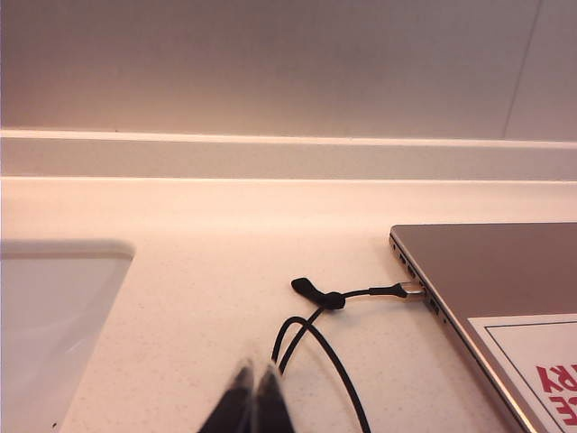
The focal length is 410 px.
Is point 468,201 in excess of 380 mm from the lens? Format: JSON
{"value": true}
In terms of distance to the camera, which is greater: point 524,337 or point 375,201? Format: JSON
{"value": "point 375,201"}
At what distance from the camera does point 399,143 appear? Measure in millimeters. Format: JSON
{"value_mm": 522}
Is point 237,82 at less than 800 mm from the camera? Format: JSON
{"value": true}
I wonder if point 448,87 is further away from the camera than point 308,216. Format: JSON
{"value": true}
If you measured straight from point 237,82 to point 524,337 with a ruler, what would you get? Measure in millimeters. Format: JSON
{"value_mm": 383}
